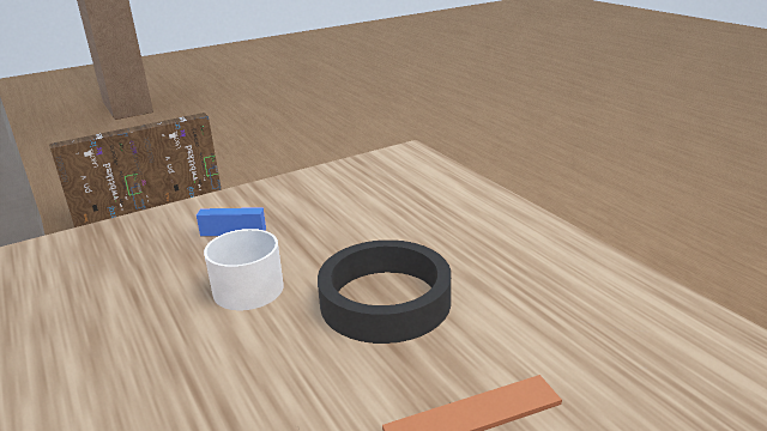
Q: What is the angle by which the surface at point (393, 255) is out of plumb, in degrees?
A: 0
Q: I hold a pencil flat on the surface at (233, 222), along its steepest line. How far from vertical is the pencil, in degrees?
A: 0
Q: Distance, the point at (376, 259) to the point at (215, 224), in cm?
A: 15.7
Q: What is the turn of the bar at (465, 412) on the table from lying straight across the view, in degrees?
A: 21
